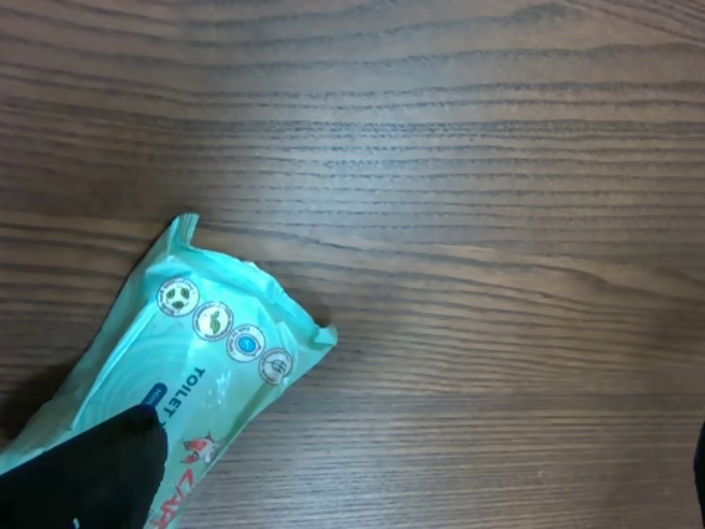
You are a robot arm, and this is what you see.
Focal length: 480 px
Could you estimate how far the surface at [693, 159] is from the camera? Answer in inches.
9.6 inches from the camera.

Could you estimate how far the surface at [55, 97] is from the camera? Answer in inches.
7.1 inches from the camera.

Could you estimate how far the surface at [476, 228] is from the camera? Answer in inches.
8.7 inches from the camera.

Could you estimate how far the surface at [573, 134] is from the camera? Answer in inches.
8.9 inches from the camera.

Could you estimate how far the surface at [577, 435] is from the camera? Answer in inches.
9.9 inches from the camera.

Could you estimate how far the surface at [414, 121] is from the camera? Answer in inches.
8.2 inches from the camera.

